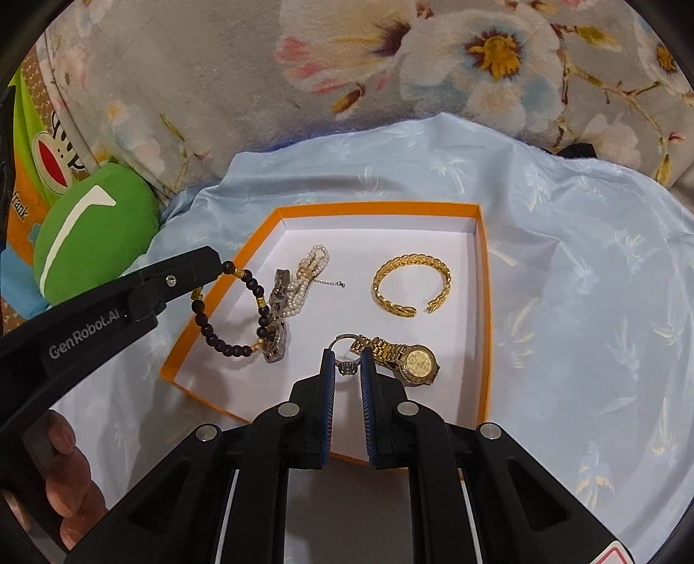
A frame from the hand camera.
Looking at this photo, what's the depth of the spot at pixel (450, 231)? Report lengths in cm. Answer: roughly 22.5 cm
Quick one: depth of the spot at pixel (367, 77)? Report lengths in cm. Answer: roughly 24.6 cm
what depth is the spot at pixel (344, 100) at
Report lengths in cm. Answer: roughly 27.8 cm
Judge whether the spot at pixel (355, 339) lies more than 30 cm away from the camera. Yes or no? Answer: no
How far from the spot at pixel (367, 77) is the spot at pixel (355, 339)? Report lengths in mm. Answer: roughly 296 mm
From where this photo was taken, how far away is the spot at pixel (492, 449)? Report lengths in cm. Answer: roughly 5.7 cm
